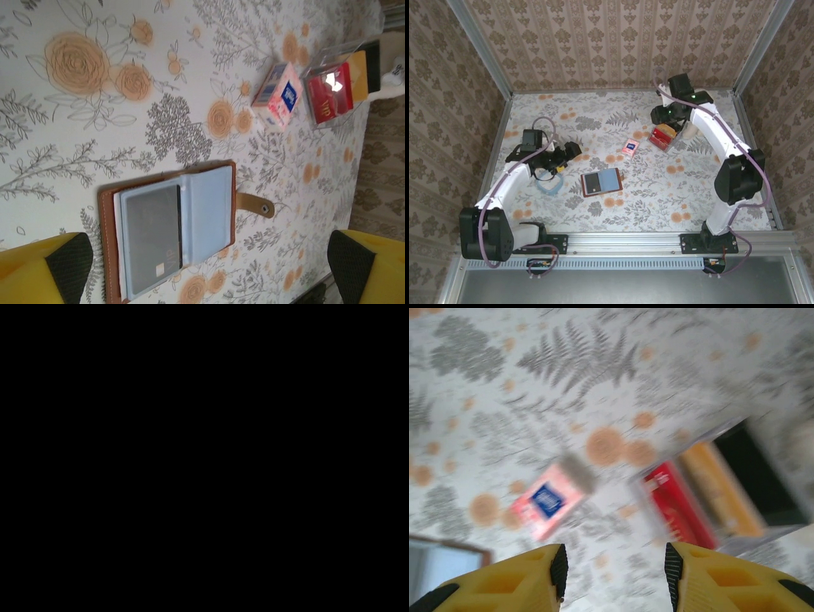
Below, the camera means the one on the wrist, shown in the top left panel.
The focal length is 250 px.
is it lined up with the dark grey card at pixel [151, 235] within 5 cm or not no
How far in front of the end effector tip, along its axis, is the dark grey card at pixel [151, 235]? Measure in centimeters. Around 8.9 cm to go.
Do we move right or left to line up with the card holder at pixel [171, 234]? The answer is left.
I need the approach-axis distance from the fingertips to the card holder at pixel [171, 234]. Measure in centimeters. Around 10.1 cm to go.
